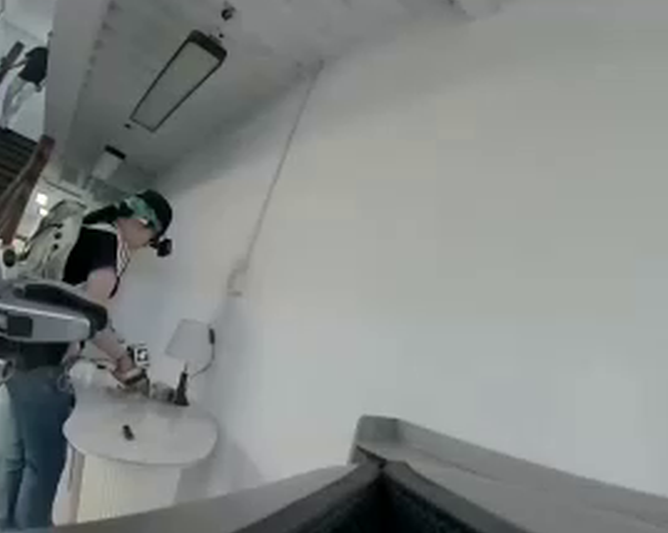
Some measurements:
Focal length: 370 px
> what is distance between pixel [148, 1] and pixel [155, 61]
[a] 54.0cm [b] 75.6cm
a
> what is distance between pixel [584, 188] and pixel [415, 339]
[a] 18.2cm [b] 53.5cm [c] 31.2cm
b
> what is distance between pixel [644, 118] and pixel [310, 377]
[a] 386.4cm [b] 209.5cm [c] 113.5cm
c
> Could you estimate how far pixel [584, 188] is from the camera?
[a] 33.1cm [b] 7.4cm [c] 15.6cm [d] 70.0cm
d
